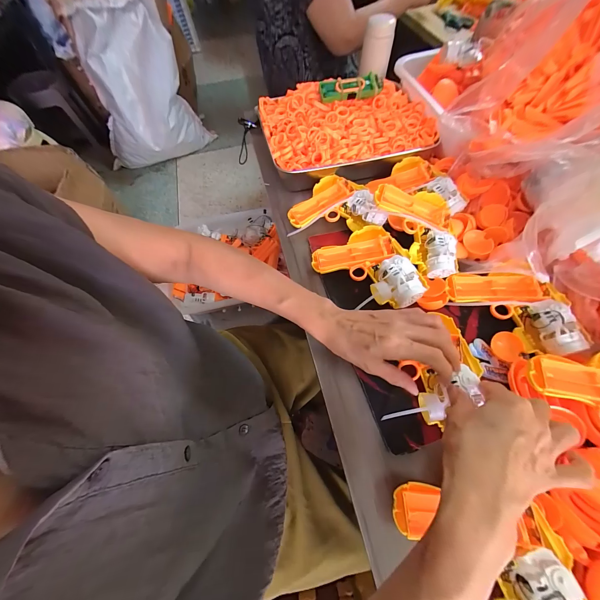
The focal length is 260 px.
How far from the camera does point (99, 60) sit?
1.14m

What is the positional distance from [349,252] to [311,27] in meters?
0.78

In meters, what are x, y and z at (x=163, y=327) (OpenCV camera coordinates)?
(-0.153, 0.031, 0.288)

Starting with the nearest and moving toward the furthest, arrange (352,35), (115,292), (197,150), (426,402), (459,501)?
(459,501) → (115,292) → (426,402) → (352,35) → (197,150)

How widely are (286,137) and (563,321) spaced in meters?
0.48

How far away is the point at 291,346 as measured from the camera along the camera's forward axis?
0.51m

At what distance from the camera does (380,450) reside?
0.948ft

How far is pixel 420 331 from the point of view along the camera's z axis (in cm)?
26.6

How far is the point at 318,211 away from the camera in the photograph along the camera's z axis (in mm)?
427

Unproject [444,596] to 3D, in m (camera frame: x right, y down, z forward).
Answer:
(0.082, 0.168, 0.146)

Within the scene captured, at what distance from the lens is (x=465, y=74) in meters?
0.50

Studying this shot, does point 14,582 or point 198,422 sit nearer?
point 14,582

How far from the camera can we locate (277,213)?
440 millimetres

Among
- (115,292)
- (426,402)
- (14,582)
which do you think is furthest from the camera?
(426,402)

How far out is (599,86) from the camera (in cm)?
28.7

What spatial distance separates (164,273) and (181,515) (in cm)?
22.9

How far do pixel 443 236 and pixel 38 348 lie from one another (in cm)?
43.5

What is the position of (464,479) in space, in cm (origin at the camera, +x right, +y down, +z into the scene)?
(10.9, 11.9, 17.1)

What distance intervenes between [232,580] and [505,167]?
589mm

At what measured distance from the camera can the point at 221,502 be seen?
0.26 m

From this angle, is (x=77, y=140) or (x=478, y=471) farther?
(x=77, y=140)

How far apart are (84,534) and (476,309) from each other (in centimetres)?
43.6

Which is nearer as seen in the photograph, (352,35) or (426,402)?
(426,402)
